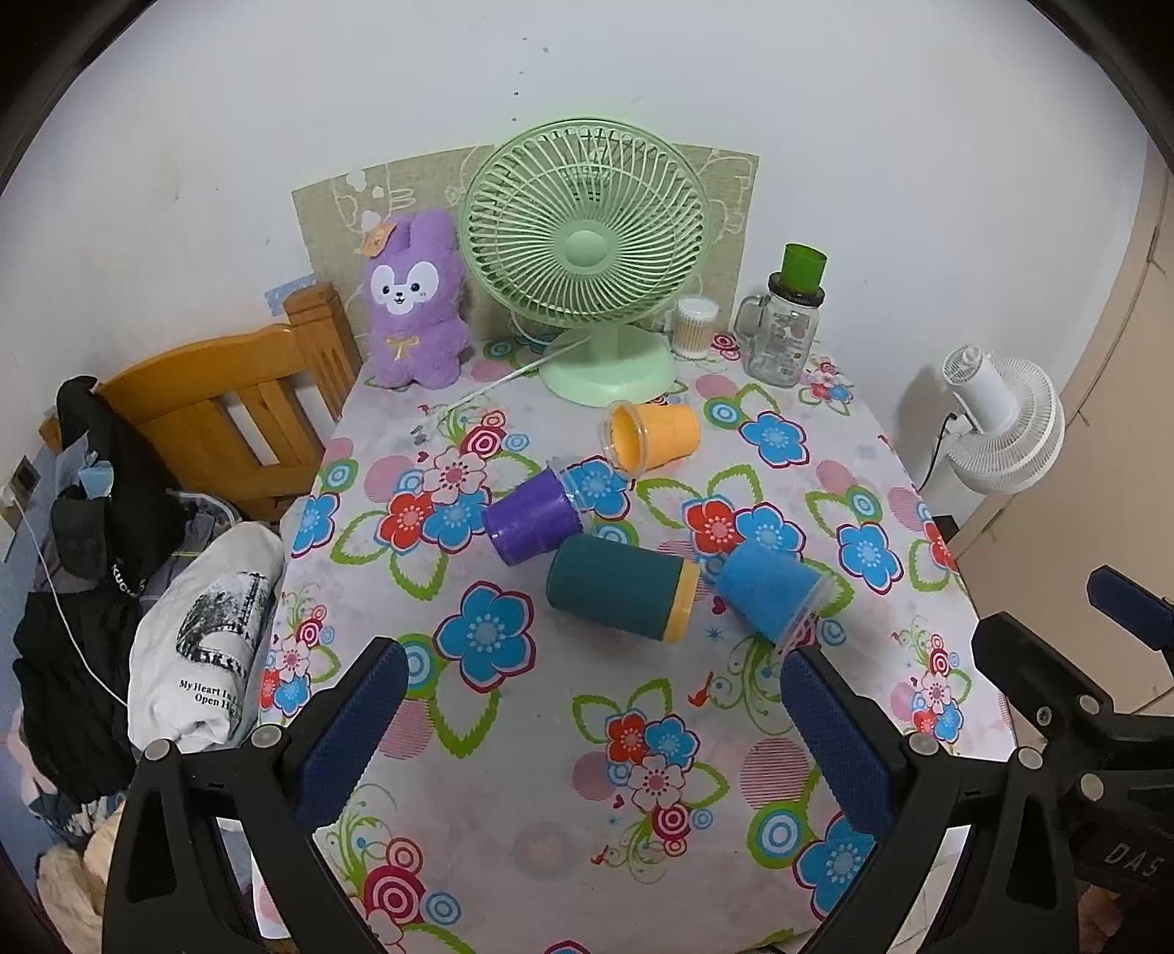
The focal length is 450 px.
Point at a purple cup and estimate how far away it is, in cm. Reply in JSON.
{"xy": [533, 525], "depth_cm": 36.0}
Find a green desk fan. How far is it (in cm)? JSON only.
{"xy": [588, 257], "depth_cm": 33.3}
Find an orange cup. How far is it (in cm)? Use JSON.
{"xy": [654, 435], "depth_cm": 41.4}
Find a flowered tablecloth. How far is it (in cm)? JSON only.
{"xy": [514, 808], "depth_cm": 27.3}
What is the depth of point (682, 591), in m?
0.319
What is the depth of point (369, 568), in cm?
39.2
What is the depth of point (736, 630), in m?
0.357
